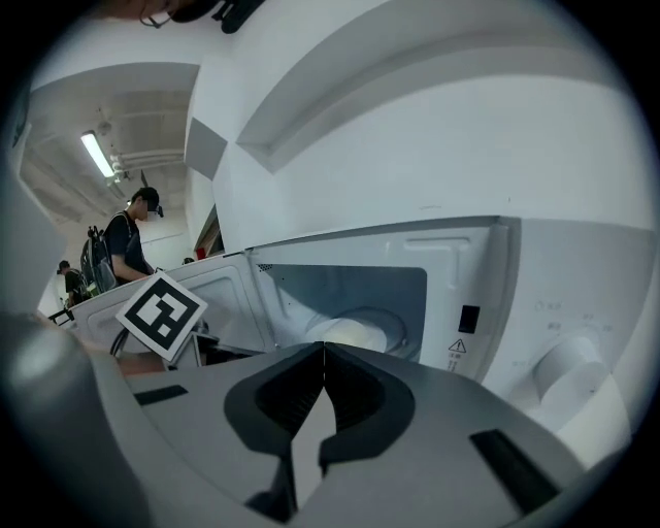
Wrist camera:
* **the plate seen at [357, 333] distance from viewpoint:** 10 in
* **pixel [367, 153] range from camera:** 14 in
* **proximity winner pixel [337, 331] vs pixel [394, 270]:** Pixel [337, 331]
